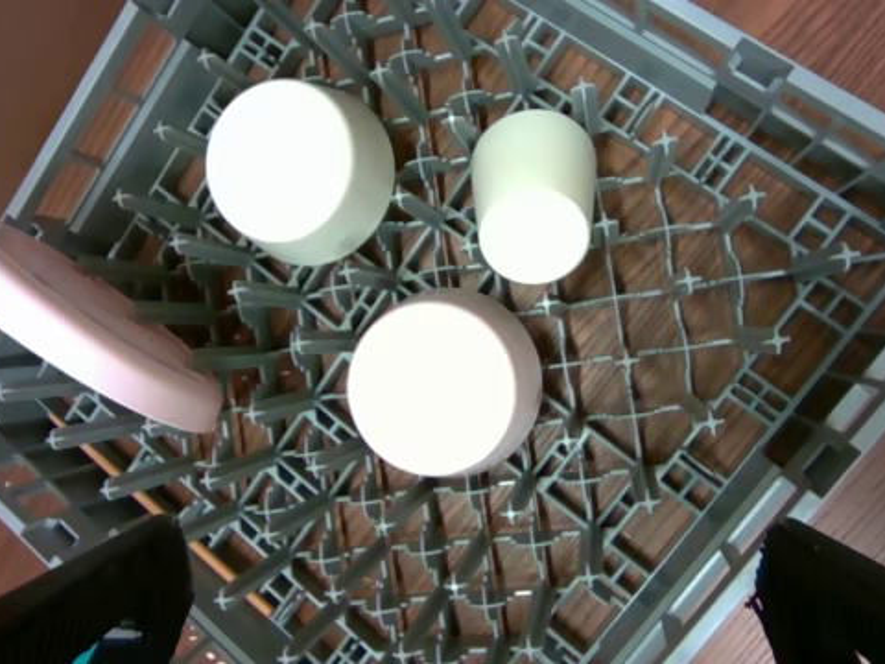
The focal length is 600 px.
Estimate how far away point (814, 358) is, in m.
0.369
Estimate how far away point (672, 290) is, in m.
0.362
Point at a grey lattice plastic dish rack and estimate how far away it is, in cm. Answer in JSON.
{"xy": [762, 246], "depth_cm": 37.9}
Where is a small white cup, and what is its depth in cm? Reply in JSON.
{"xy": [299, 148], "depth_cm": 35.5}
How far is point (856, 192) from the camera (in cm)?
35.2
